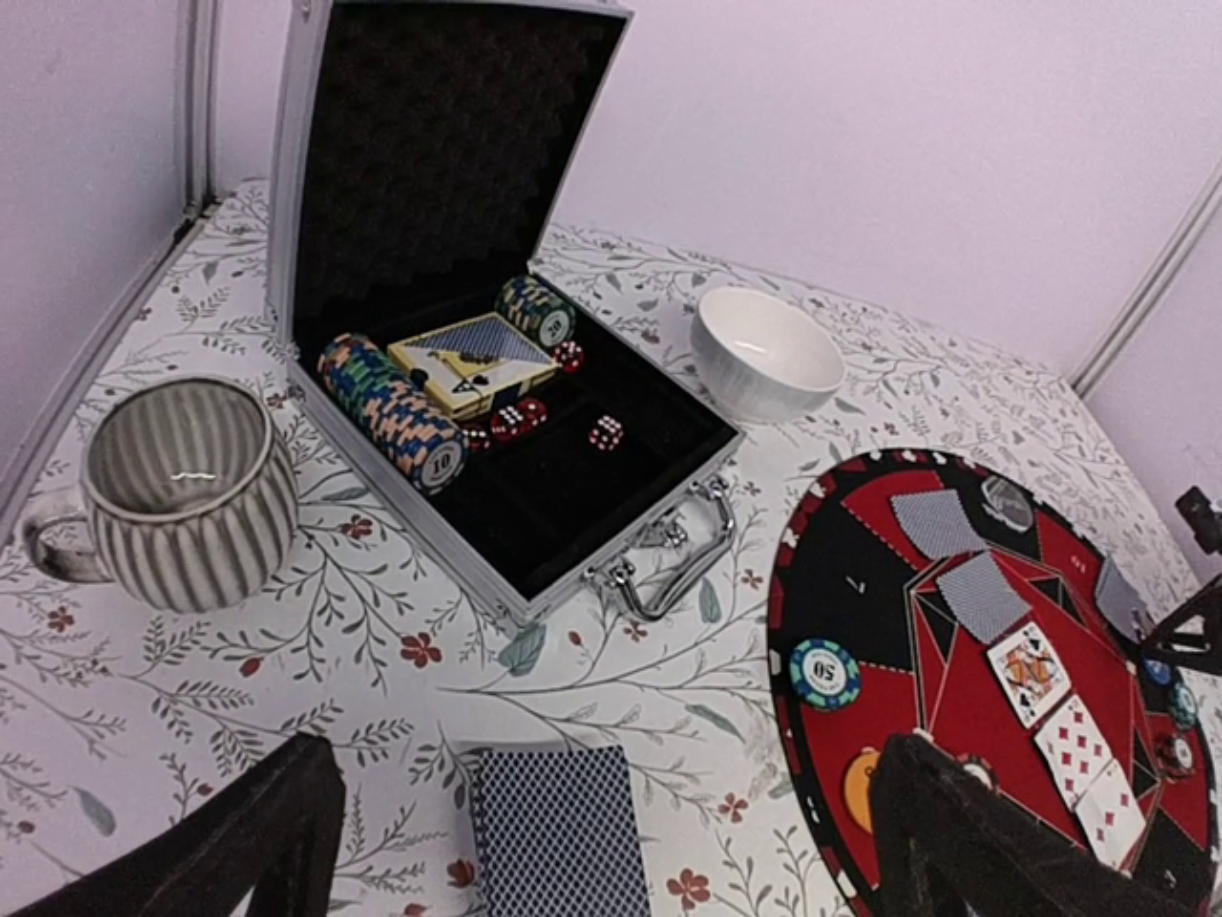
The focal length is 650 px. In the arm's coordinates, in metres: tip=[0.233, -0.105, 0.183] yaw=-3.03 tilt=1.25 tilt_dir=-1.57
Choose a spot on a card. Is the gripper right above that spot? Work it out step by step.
Card: pixel (1028, 669)
Where the gripper would land: (475, 883)
Gap right in the picture ~ 0.370 m
Gap up in the picture ~ 0.128 m
Picture right, in the arm's axes = (cos(yaw), sin(yaw)) = (cos(-3.03), sin(-3.03)) = (-0.994, -0.111)
Picture up, in the arm's axes = (-sin(yaw), cos(yaw)) = (0.111, -0.994)
Move = gap right * picture right + gap up * picture up = 0.370 * (-0.994, -0.111) + 0.128 * (0.111, -0.994) = (-0.354, -0.168) m
New position = tip + move = (0.233, -0.105) + (-0.354, -0.168) = (-0.121, -0.273) m
Length of the move = sqrt((-0.354)**2 + (-0.168)**2) = 0.392 m
Lined up (within 0.02 m)? 0.392 >= 0.02, so no
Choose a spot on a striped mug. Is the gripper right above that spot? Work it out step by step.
Striped mug: pixel (205, 524)
Where the gripper would land: (475, 883)
Gap right in the picture ~ -0.124 m
Gap up in the picture ~ 0.101 m
Picture right, in the arm's axes = (cos(yaw), sin(yaw)) = (cos(-3.03), sin(-3.03)) = (-0.994, -0.111)
Picture up, in the arm's axes = (-sin(yaw), cos(yaw)) = (0.111, -0.994)
Move = gap right * picture right + gap up * picture up = -0.124 * (-0.994, -0.111) + 0.101 * (0.111, -0.994) = (0.134, -0.087) m
New position = tip + move = (0.233, -0.105) + (0.134, -0.087) = (0.367, -0.192) m
Length of the move = sqrt(0.134**2 + (-0.087)**2) = 0.160 m
Lined up (within 0.02 m)? 0.160 >= 0.02, so no
